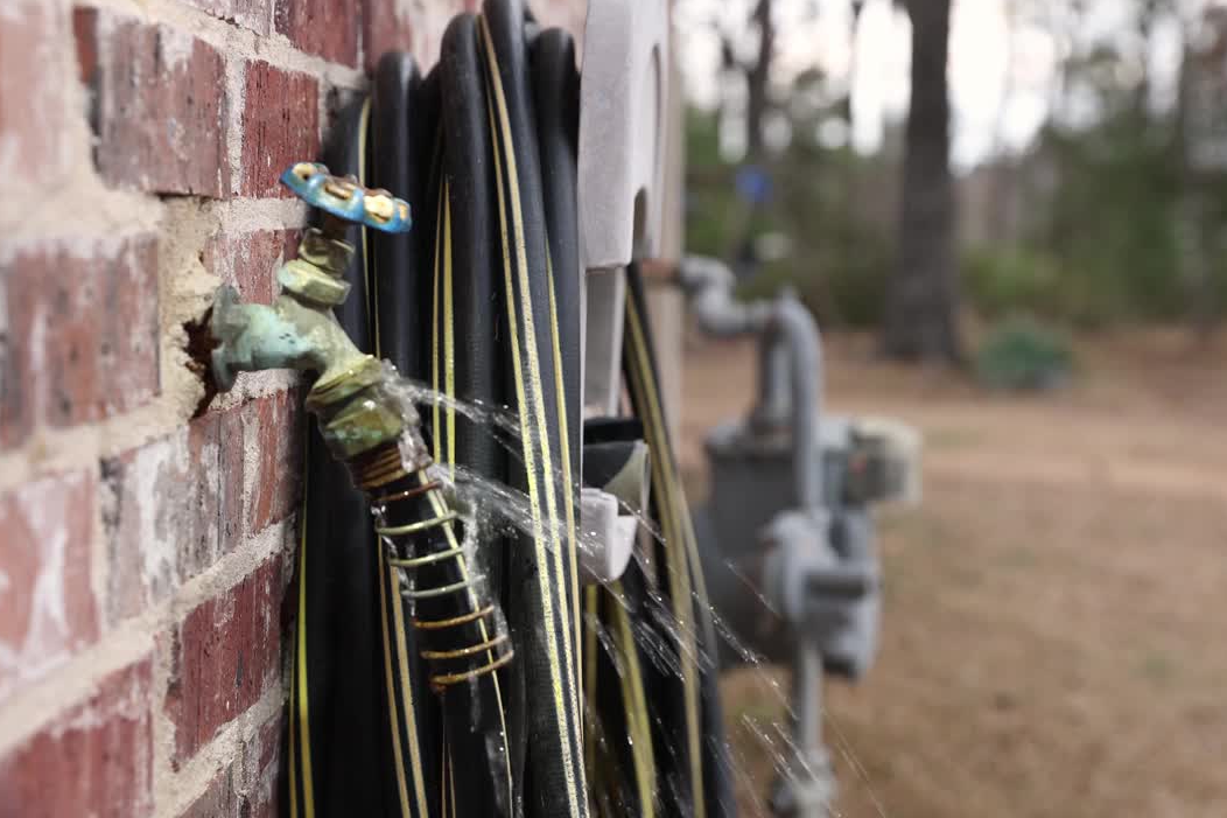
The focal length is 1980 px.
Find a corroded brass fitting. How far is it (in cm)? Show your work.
Location: (315, 319)
Opposite edges: (313, 163), (336, 456)
Span in the image = √((336 − 313)² + (456 − 163)²) = 294 px
Real span ≈ 10.9 cm
Distance = focal length × real span ÷ span in the image = 1980 × 10.9 ÷ 294 = 73.4 cm
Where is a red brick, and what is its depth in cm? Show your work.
Location: (197, 497)
Opposite edges: (107, 584), (296, 404)
Span in the image = √((296 − 107)² + (584 − 404)²) = 261 px
Real span ≈ 9.6 cm
Distance = focal length × real span ÷ span in the image = 1980 × 9.6 ÷ 261 = 72.8 cm
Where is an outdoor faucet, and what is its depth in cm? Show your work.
Location: (367, 426)
Opposite edges: (282, 175), (484, 700)
Span in the image = √((484 − 282)² + (700 − 175)²) = 563 px
Real span ≈ 21.0 cm
Distance = focal length × real span ÷ span in the image = 1980 × 21.0 ÷ 563 = 73.9 cm
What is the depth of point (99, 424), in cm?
65.7
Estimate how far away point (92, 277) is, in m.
0.649
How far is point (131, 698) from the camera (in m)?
0.682
